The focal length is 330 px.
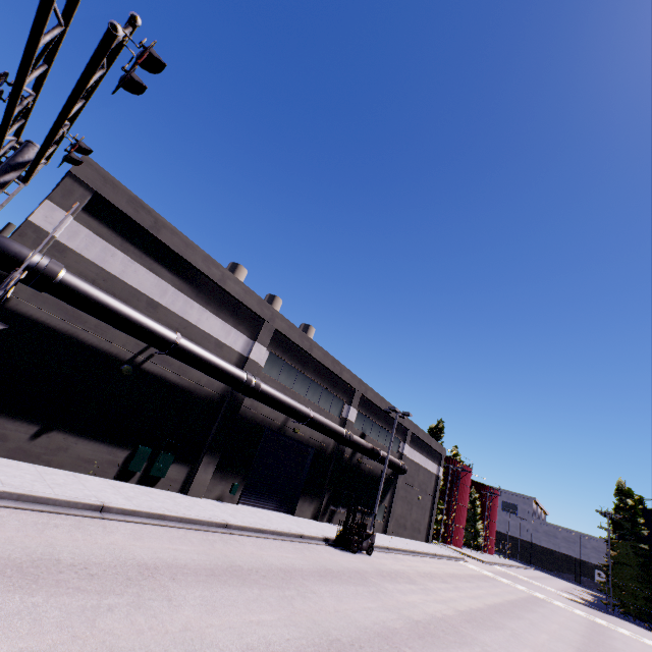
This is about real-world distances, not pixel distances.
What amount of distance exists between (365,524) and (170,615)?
15.7 m

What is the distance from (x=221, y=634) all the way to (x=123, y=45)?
11150 millimetres

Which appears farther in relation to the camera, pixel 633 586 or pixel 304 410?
pixel 633 586

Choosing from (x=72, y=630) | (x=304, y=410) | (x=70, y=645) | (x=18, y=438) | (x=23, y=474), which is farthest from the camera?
(x=304, y=410)

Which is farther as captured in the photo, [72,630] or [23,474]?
[23,474]

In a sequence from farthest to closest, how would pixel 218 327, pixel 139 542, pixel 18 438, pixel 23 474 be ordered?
pixel 218 327 → pixel 18 438 → pixel 23 474 → pixel 139 542

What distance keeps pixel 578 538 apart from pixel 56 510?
109 metres

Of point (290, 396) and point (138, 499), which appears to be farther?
point (290, 396)

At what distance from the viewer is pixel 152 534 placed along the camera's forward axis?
9.88 m

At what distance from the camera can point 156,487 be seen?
14961mm

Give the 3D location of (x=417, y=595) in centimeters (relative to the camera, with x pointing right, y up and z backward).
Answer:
(388, -1146, -1387)

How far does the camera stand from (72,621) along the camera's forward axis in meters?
4.98

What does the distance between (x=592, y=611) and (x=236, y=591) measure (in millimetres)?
41463

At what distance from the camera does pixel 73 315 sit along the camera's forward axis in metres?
12.7

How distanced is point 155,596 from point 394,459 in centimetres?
2571

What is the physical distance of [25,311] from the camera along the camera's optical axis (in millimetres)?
11672

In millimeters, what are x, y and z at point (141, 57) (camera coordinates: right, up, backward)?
(-3053, 4432, -5383)

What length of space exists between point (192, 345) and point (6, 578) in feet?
33.1

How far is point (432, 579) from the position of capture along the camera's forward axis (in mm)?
18703

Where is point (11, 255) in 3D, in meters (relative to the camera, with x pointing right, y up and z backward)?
(-10.01, 2.26, -10.38)

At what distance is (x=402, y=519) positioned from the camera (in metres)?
33.3

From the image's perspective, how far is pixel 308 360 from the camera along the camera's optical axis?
22969mm

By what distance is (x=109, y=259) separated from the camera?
13.7 m
